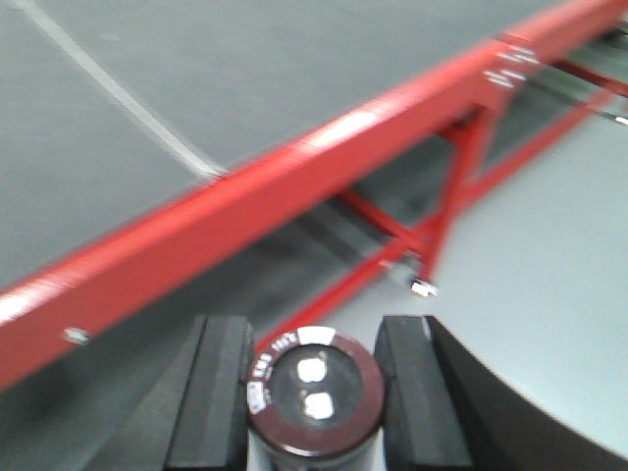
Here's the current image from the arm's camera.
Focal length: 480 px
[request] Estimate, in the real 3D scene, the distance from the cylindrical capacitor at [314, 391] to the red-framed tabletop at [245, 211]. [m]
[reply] 0.498
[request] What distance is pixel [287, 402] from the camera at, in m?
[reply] 0.095
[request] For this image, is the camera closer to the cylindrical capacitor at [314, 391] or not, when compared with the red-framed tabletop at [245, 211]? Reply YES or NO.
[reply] YES
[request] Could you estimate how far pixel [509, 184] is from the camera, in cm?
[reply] 198.8
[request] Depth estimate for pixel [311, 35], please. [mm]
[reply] 797
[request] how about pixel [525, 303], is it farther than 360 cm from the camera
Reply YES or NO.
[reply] NO
